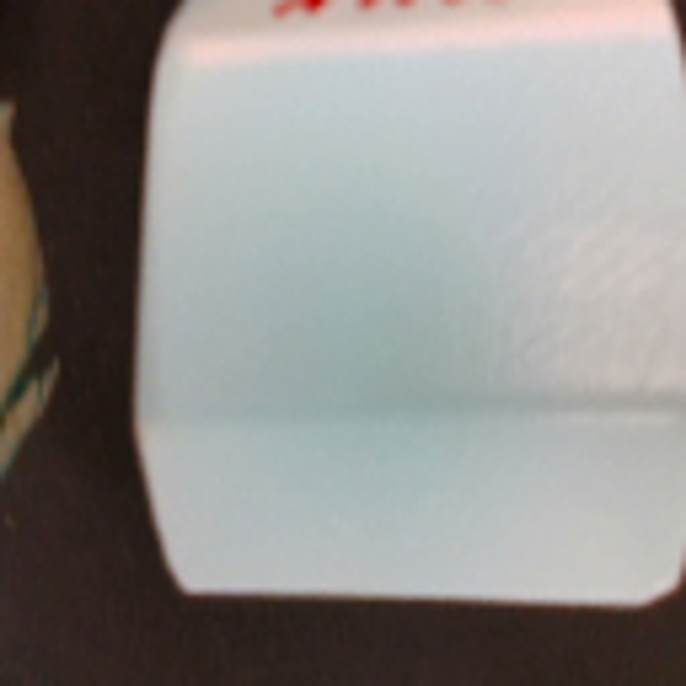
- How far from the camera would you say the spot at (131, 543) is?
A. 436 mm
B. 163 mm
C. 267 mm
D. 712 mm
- B.
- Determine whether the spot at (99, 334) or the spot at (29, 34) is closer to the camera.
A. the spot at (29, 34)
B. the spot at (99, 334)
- A.
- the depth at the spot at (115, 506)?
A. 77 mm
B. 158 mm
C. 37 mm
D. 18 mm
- B.
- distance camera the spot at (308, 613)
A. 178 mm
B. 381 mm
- A.
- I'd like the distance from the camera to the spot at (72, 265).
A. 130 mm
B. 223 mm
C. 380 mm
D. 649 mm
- A.
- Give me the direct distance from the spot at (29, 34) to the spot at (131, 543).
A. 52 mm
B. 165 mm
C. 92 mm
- C.
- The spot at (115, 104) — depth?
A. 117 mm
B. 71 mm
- A.
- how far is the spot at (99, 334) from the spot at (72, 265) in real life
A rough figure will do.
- 13 mm.
